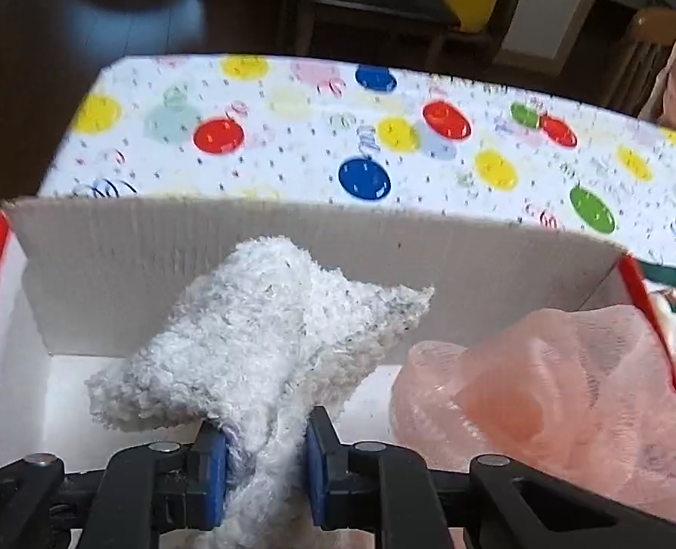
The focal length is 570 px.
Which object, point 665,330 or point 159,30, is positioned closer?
point 665,330

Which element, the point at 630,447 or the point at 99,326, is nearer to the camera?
the point at 630,447

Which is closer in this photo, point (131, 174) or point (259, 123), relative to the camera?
point (131, 174)

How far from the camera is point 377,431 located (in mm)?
262

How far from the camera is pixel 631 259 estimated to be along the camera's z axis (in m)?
0.243

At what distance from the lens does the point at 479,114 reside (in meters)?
0.481

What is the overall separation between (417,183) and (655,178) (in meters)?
0.284

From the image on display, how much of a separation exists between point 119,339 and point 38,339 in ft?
0.131

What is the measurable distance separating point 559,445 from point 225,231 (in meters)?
0.143

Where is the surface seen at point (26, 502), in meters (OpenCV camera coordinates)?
(-0.046, 0.034, 0.071)

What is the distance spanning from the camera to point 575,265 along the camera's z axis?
9.95 inches

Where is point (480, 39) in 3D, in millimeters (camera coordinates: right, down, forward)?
(538, -849, 1904)

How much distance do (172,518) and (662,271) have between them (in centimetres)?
43.2

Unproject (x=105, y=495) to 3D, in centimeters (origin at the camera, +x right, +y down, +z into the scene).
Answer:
(-3.5, 3.4, 7.6)

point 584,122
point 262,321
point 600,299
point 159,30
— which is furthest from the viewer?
point 159,30

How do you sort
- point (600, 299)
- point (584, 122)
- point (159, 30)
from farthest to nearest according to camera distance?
point (159, 30), point (584, 122), point (600, 299)

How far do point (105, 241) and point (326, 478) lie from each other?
145mm

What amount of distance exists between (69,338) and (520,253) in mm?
213

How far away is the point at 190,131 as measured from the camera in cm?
38.4

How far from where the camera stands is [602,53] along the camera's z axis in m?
2.432

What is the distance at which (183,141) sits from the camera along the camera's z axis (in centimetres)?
37.6

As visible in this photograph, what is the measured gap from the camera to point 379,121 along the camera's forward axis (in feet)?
1.439

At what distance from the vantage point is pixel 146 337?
0.839ft
